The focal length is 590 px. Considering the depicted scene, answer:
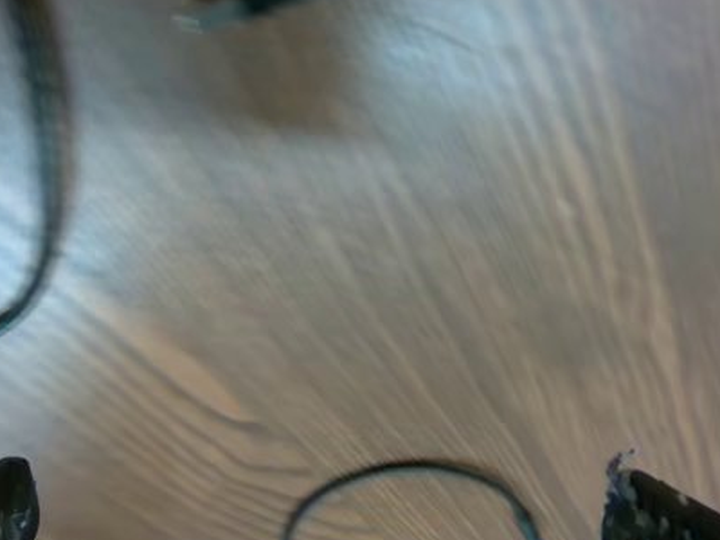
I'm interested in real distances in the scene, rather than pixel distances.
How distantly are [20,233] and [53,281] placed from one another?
0.74 inches

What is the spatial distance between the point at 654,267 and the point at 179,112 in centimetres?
17.2

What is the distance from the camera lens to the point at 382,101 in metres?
0.17

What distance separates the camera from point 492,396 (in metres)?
0.24

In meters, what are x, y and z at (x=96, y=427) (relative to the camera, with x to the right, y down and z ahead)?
(-0.103, 0.062, 0.220)

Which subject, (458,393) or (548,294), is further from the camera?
(458,393)

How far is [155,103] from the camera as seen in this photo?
0.16 m

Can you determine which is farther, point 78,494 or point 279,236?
point 78,494

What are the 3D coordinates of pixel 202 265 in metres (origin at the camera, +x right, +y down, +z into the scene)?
(-0.051, -0.001, 0.187)

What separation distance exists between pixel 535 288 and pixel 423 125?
7.8 cm

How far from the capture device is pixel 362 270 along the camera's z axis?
198 mm

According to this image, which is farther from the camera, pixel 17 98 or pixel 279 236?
pixel 279 236

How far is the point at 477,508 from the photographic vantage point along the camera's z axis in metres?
0.29

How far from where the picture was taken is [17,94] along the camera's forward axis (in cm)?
14.9

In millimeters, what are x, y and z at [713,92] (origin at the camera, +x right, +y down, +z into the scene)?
(106, -53, 181)

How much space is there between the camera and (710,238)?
0.701 ft

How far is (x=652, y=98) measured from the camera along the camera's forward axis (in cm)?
17.9

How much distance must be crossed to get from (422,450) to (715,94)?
0.17 metres

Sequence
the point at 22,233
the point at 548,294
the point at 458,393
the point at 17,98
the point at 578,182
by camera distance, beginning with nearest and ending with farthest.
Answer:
1. the point at 17,98
2. the point at 22,233
3. the point at 578,182
4. the point at 548,294
5. the point at 458,393

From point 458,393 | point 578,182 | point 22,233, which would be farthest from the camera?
point 458,393

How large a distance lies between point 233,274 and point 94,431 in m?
0.09

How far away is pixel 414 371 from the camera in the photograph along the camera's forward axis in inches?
9.01

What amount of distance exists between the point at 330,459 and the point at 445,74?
16.6 cm
